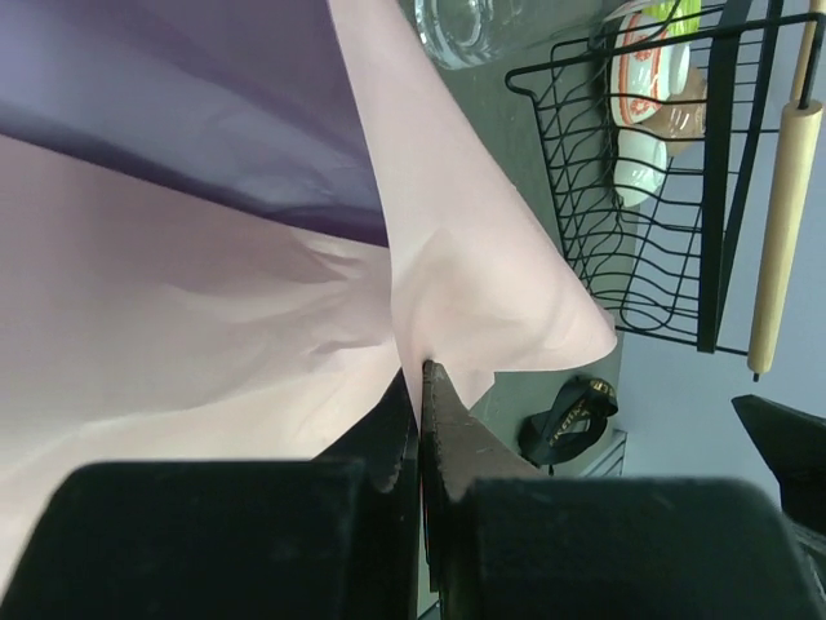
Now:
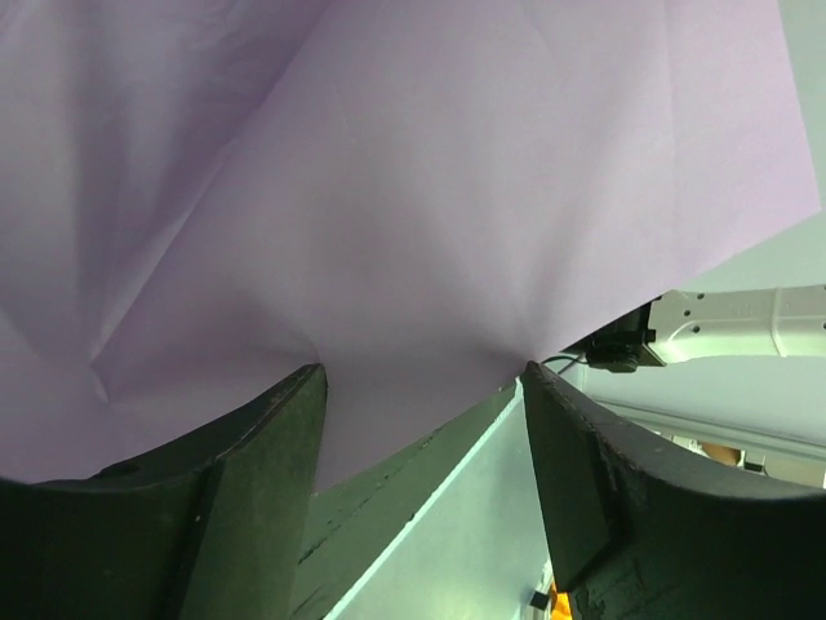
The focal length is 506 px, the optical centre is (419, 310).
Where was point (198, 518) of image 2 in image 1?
on the gripper
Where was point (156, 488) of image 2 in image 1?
on the gripper
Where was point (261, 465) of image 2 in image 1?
on the gripper
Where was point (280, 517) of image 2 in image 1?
on the gripper
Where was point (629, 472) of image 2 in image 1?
on the gripper
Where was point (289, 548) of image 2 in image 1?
on the gripper
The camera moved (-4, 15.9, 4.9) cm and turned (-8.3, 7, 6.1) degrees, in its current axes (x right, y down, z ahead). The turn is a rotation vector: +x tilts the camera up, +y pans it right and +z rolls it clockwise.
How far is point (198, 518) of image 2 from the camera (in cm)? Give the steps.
Same point in image 1: it moves with the camera, so can't triangulate
Depth by eye ≈ 6.8 cm
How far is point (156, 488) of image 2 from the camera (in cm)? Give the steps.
Same point in image 1: it moves with the camera, so can't triangulate
Depth by eye ≈ 5.9 cm
